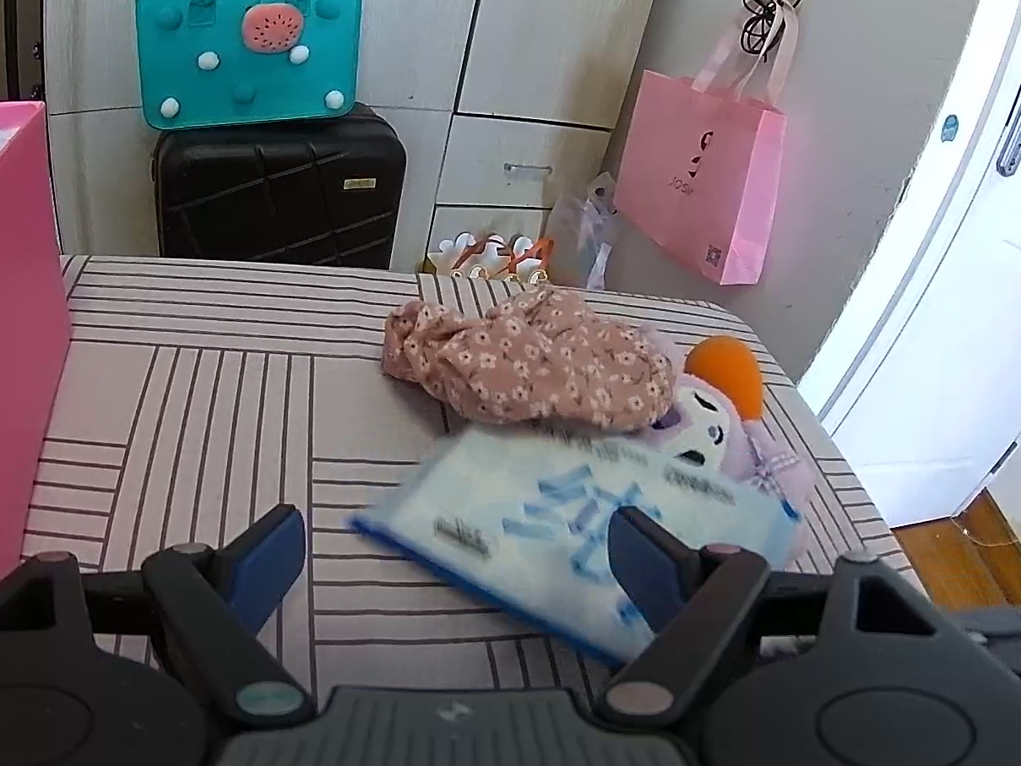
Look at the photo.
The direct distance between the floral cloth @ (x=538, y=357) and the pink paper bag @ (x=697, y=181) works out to 75 centimeters.
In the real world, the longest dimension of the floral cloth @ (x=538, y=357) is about 12 centimeters.
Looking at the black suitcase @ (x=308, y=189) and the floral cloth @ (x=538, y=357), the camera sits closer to the floral cloth.
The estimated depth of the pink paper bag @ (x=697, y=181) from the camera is 84 centimeters.
